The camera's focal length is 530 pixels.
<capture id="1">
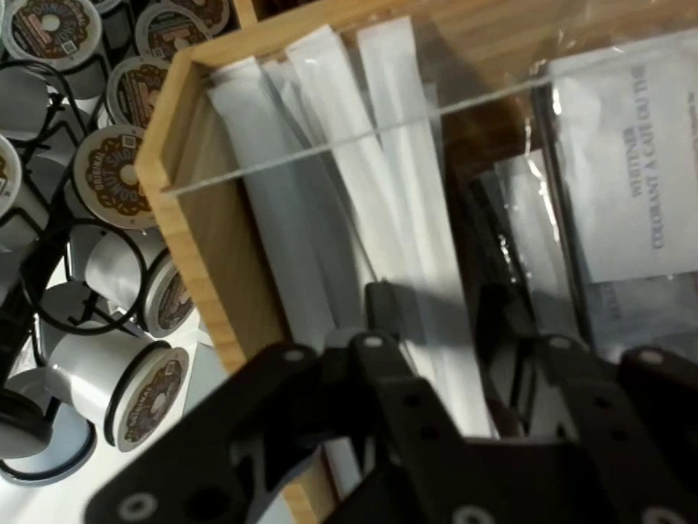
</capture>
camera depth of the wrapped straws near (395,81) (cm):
15
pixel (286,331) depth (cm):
18
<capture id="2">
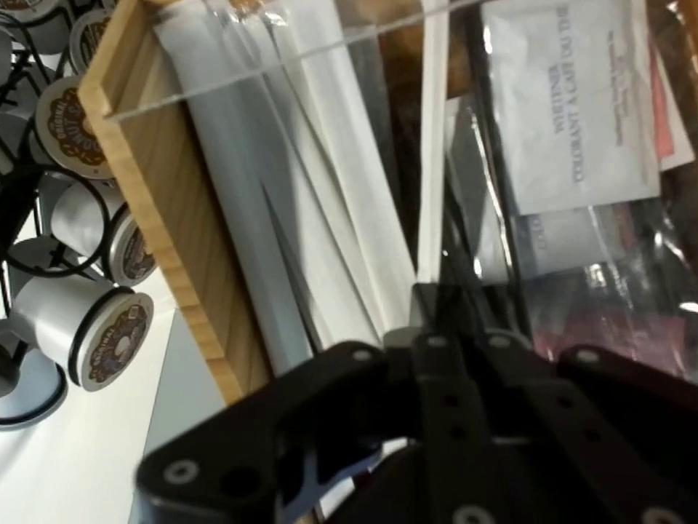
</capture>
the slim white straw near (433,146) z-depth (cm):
16
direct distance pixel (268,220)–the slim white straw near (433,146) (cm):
6
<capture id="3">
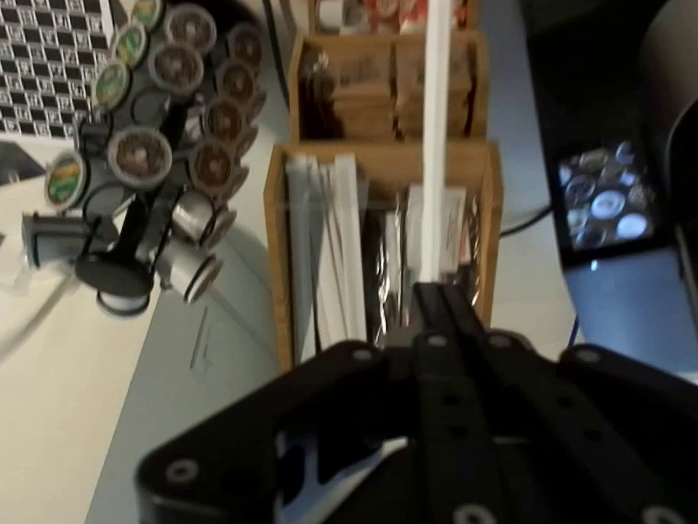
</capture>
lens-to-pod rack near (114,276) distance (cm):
45
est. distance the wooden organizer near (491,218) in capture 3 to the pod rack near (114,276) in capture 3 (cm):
31
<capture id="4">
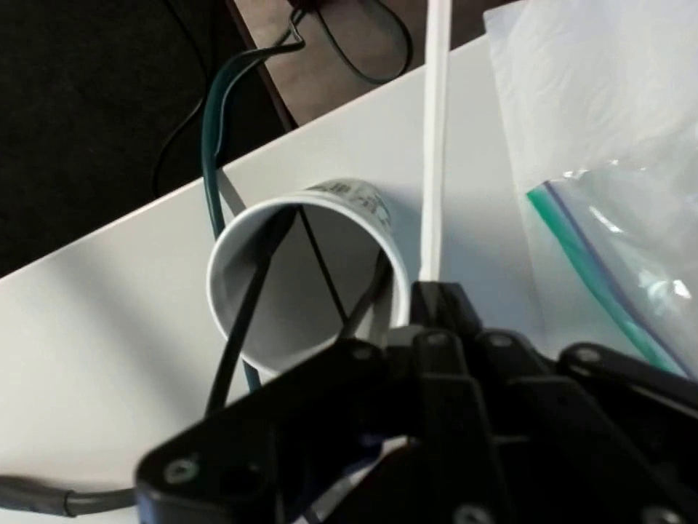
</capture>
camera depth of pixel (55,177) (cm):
138
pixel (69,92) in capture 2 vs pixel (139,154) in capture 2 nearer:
pixel (139,154) in capture 2
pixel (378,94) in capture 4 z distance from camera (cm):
33
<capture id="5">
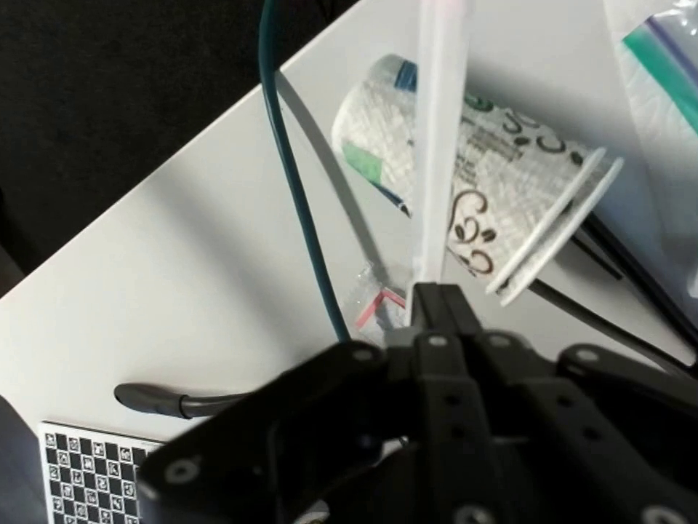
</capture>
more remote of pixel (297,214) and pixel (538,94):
pixel (297,214)
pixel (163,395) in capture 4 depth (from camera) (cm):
42
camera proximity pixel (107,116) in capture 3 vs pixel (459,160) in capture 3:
pixel (459,160) in capture 3
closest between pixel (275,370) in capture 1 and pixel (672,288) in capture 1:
pixel (275,370) in capture 1
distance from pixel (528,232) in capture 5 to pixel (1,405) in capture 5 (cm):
68
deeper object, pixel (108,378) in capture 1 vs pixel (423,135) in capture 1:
pixel (108,378) in capture 1
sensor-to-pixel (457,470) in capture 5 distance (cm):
8
